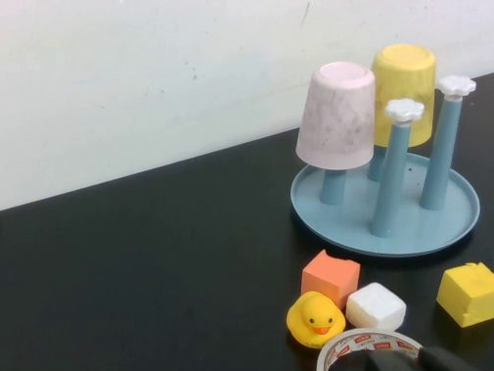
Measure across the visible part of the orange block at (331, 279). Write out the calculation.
Actual size ≈ 4.9 cm
Endpoints: (304, 269), (356, 288)
Apparent size = √((356 - 304)² + (288 - 269)²) = 55 px
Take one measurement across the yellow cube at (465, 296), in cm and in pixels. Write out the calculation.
Actual size ≈ 5.2 cm
Endpoints: (465, 265), (465, 326)
Apparent size = 326 - 265 = 61 px
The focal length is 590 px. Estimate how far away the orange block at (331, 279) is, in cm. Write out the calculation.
Depth = focal length × actual size / apparent size = 590 × 4.9 / 55 = 52.6 cm
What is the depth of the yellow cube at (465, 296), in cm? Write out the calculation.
Depth = focal length × actual size / apparent size = 590 × 5.2 / 61 = 50.3 cm
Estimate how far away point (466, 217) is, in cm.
62.5
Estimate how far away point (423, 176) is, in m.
0.70
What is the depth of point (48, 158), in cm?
68.5
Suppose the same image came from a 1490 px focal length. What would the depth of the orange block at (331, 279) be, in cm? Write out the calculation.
Depth = focal length × actual size / apparent size = 1490 × 4.9 / 55 = 132.7 cm
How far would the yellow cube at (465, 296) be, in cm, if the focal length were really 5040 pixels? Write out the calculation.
Depth = focal length × actual size / apparent size = 5040 × 5.2 / 61 = 429.6 cm
